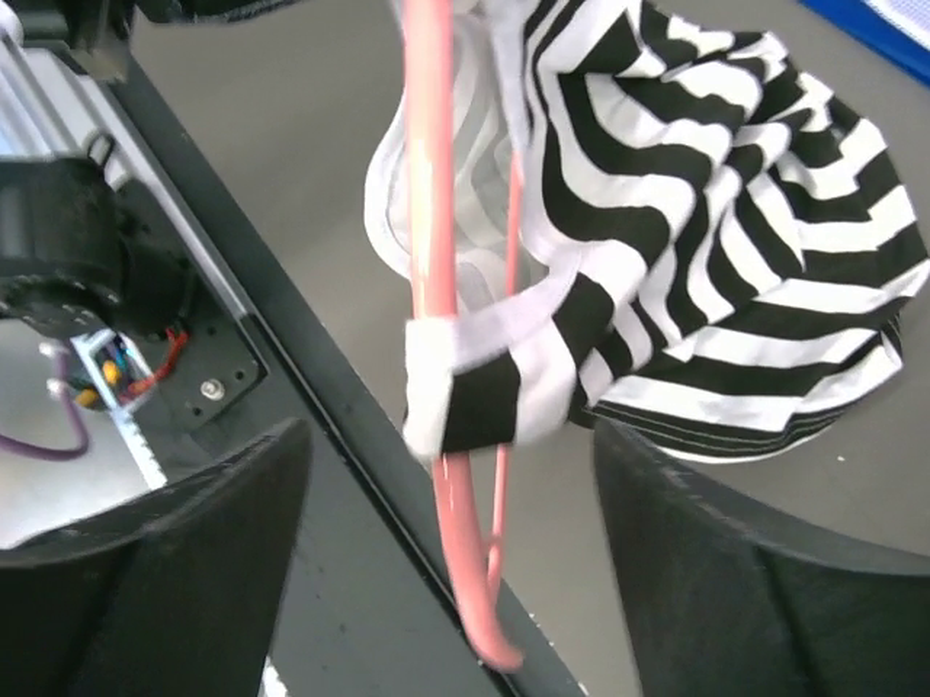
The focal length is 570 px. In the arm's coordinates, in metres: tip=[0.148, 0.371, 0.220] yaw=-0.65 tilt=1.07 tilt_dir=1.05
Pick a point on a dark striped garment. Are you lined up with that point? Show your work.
Dark striped garment: pixel (786, 195)
Going straight down, the gripper lands at: (450, 430)
Error right in the picture ≈ 0.144 m
Error up in the picture ≈ 0.132 m
Picture right, in the arm's axes = (cos(yaw), sin(yaw)) = (cos(-0.65), sin(-0.65)) = (0.796, -0.605)
Picture up, in the arm's axes = (-sin(yaw), cos(yaw)) = (0.605, 0.796)
Move = error right × picture right + error up × picture up = 0.144 × (0.796, -0.605) + 0.132 × (0.605, 0.796) = (0.194, 0.018) m
Target = tip + move = (0.148, 0.371) + (0.194, 0.018) = (0.342, 0.389) m
Distance to move = √(0.194² + 0.018²) = 0.195 m
Lined up (within 0.02 m)? 0.195 ≥ 0.02, so no
